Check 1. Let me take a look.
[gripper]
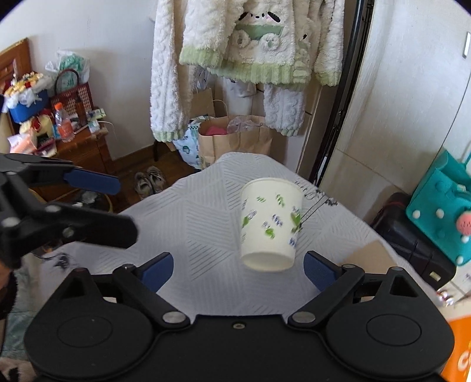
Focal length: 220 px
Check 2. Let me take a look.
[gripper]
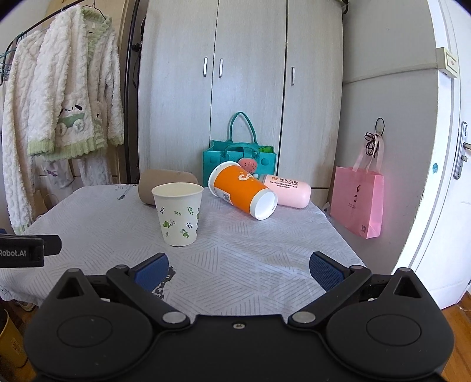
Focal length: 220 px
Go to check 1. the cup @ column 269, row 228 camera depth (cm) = 19.6
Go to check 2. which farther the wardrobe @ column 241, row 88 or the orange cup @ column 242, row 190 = wardrobe
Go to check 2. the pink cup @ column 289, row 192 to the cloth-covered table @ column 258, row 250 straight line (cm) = 17.4
